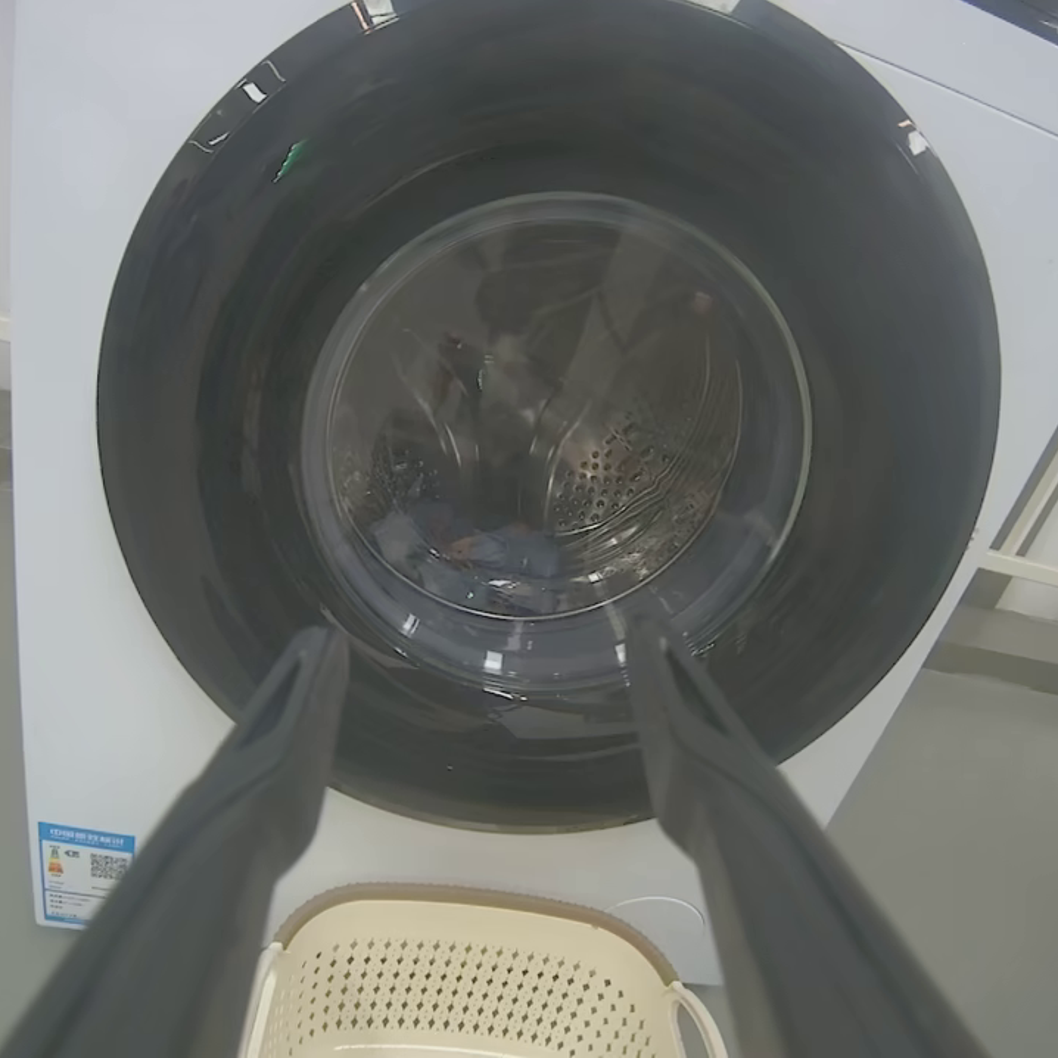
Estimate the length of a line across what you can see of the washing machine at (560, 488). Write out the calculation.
Real size ≈ 60.8 cm
Endpoints: (15, 488), (1020, 488)
Apparent size = 1020 - 15 = 1005 px
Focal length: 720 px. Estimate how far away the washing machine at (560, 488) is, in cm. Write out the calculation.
Distance = focal length · real size / apparent size = 720 · 60.8 / 1005 = 43.6 cm
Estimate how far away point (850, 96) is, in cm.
31.7
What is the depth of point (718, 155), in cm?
33.9
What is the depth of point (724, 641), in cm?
47.3
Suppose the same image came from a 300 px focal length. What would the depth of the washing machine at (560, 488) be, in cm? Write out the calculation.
Distance = focal length · real size / apparent size = 300 · 60.8 / 1005 = 18.1 cm
